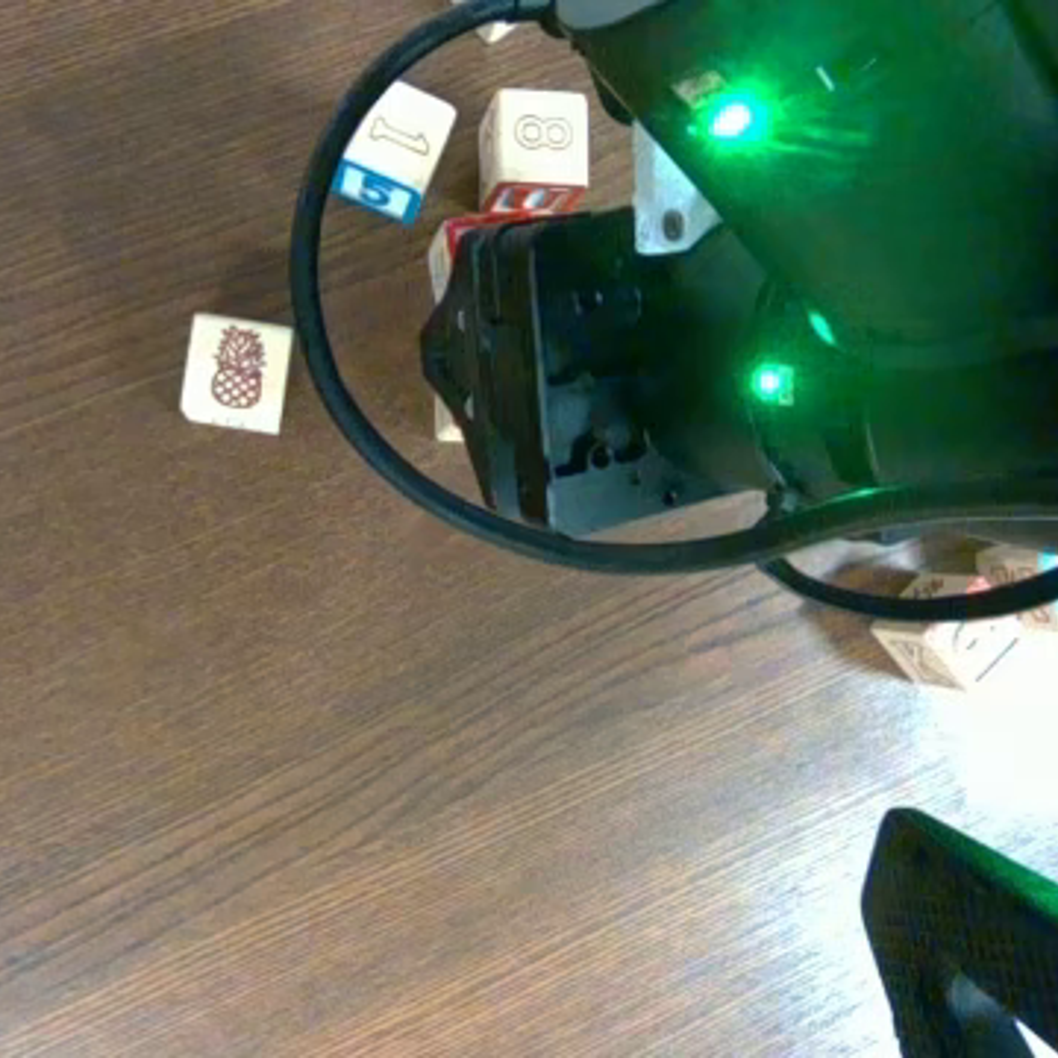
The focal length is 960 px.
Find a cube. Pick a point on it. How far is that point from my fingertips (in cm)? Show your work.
Where the fingertips would meet: pixel (397, 868), depth ≈ 9.5 cm
Cube: pixel (392, 157), depth ≈ 29.9 cm
Ahead = object depth - fingertip depth = 29.9 - 9.5 = 20.4 cm
Right of the fingertips ≈ -0.4 cm
Down from the fingertips ≈ -15.1 cm
Straight-line distance = √(ahead² + right² + down²) = √(20.4² + (-0.4)² + (-15.1)²) = 25.4 cm
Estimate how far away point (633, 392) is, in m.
0.202
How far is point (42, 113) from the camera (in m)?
0.316
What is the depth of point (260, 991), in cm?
31.3
